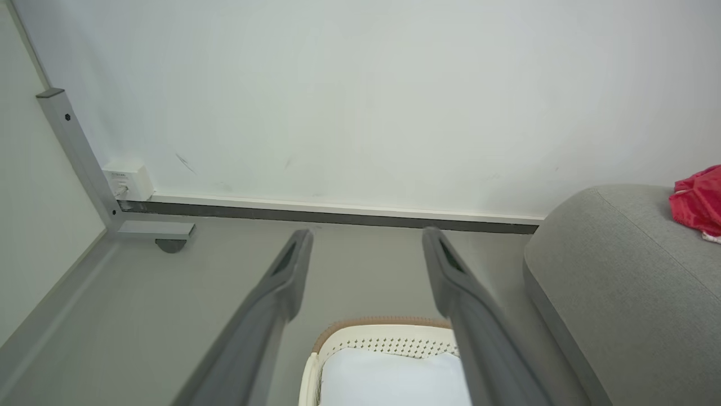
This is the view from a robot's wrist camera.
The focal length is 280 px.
How much is the distance from the surface at <363, 137> to the surface at <635, 129>? ~744mm
Which is at a greater distance from the camera, the surface at <651, 197> or the surface at <151, 265>? The surface at <151, 265>
Given the surface at <405, 313> and the surface at <366, 319>, return the one closer to the camera. The surface at <366, 319>
What distance is the surface at <167, 24> from the camera at? ~527mm
Where along the depth axis is the surface at <363, 137>, counting from the camera? ~700mm
Say how far the surface at <366, 319> is from the surface at <167, 24>. ~687mm
Tell me how far into the scene the surface at <635, 129> sits, measured from the camera. ~715mm
